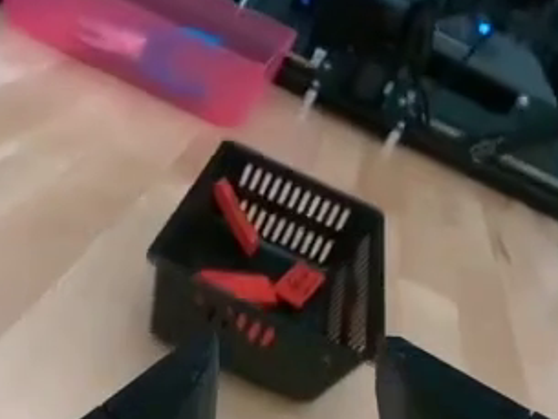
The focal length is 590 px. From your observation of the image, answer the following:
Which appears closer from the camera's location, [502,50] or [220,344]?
[220,344]

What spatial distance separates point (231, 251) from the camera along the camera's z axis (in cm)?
38.0

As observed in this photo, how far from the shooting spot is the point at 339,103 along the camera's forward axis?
72.4 cm

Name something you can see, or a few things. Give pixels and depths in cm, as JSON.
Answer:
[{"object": "black tray", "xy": [299, 357], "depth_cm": 26.4}]

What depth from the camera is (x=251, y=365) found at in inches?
10.93

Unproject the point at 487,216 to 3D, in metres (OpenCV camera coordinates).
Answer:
(0.220, 0.009, 0.643)

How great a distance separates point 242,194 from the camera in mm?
396

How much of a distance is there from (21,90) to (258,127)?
22.6 cm

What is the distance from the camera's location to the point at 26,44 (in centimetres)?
53.0

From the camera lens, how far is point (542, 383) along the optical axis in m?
0.408

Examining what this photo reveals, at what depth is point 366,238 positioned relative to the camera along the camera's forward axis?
1.257ft

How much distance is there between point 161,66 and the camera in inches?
21.07

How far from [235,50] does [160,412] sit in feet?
2.159

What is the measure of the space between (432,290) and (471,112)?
756 millimetres

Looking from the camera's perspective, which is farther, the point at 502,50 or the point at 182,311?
the point at 502,50

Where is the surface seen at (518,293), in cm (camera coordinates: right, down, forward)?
(20.3, 7.3, 51.3)

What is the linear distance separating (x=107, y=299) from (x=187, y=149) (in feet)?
0.688

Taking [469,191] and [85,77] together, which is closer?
[85,77]
